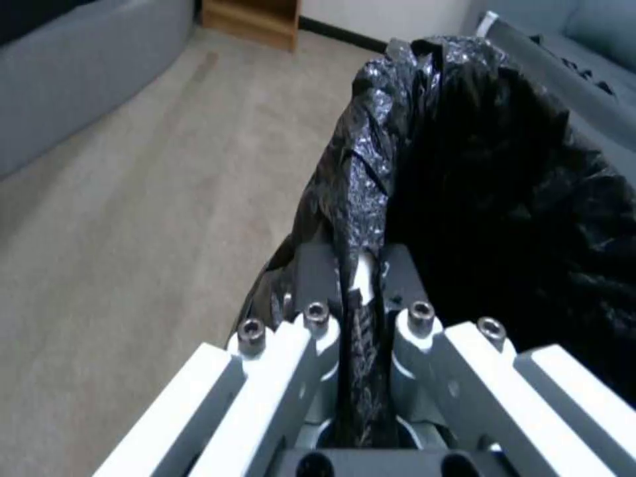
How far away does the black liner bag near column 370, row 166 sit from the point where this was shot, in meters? Roughly 0.122 meters from the viewpoint.
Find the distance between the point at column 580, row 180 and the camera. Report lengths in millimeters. It's roughly 189 millimeters from the lens.
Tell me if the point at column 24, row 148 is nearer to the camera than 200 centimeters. Yes
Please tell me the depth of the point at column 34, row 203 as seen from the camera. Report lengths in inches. The point at column 34, row 203 sits about 23.7 inches away.
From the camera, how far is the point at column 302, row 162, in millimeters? The depth is 906 millimeters.
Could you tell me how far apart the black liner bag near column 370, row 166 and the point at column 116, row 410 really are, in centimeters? The distance is about 46.4 centimeters.
